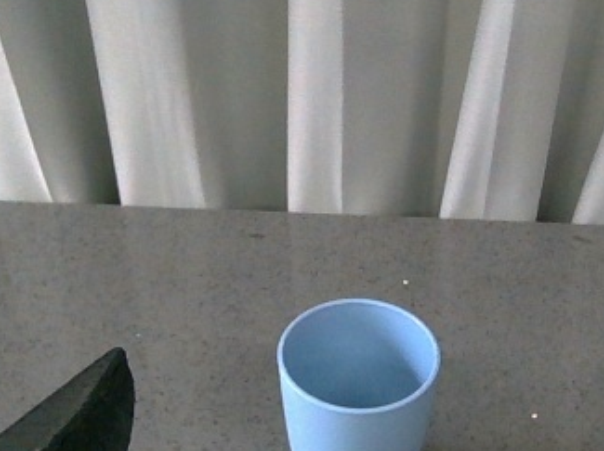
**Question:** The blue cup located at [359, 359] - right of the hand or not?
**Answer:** No.

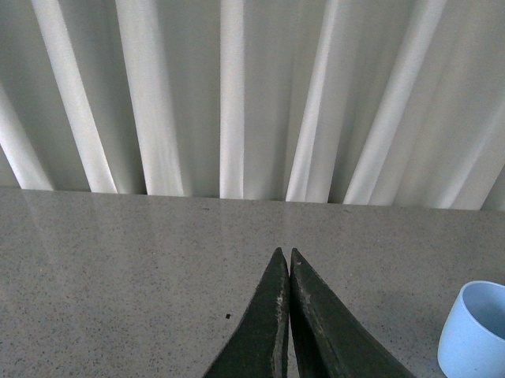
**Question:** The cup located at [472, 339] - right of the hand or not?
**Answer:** Yes.

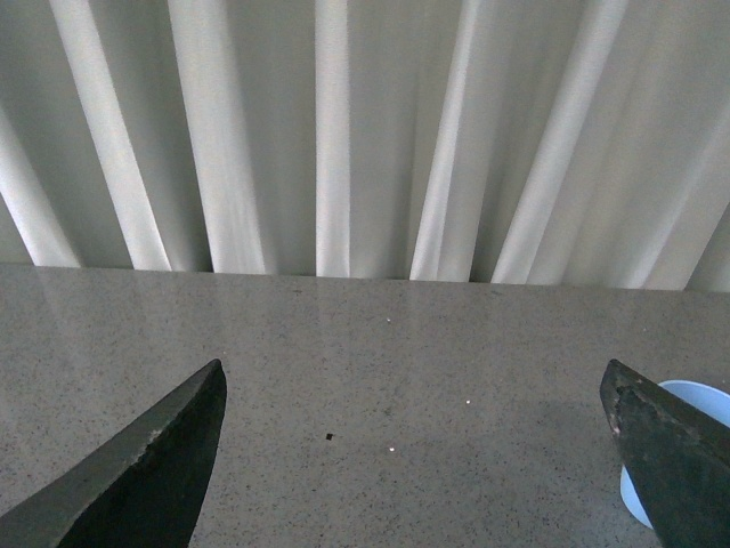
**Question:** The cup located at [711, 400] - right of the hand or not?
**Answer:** Yes.

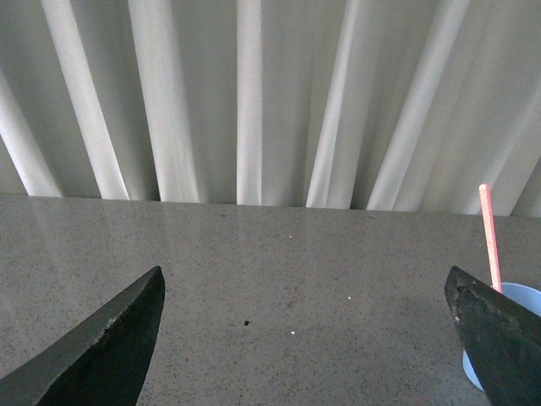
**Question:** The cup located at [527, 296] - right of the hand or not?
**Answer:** Yes.

